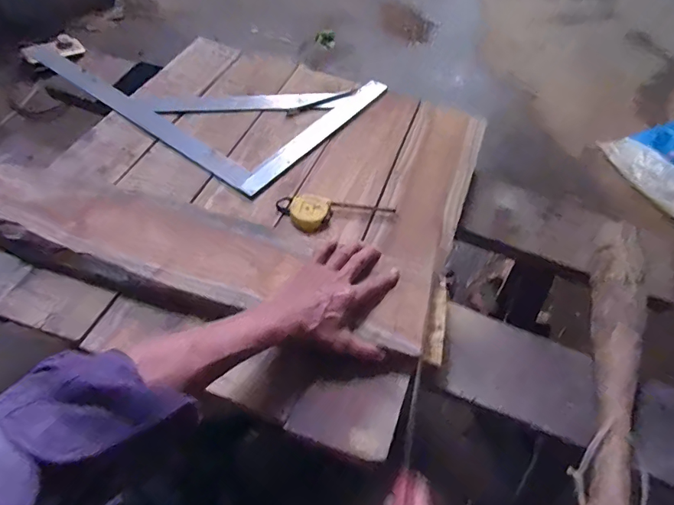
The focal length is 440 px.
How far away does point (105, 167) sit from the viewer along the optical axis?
0.709 meters

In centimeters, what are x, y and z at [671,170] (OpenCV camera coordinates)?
(115.5, -28.3, 149.1)

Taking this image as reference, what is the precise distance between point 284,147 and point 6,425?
0.580m

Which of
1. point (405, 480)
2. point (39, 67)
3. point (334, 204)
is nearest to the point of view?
point (405, 480)

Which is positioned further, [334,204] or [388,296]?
[334,204]

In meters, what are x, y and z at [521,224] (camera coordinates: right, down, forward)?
(0.324, -0.050, 0.766)

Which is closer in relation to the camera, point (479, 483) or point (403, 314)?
point (403, 314)

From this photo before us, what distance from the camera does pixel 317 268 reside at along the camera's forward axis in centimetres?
56.6

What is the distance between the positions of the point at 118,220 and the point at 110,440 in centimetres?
38.2

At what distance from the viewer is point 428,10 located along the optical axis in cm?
222.3

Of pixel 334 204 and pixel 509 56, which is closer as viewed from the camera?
pixel 334 204

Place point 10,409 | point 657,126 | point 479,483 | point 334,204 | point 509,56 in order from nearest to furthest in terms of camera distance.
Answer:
1. point 10,409
2. point 334,204
3. point 479,483
4. point 657,126
5. point 509,56

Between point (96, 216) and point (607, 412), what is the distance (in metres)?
0.706

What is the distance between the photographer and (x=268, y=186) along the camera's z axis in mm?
717

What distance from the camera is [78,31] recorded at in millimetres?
1664

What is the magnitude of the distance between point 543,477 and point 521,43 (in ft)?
6.211

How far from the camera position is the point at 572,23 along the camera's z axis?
2109 millimetres

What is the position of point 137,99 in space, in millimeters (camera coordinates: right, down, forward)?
(-373, -286, 836)

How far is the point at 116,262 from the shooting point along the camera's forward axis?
1.889 feet

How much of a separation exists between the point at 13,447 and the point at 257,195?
481 mm

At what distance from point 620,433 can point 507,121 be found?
1.457 m

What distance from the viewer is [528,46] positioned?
6.621ft

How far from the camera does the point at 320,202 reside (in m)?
0.681
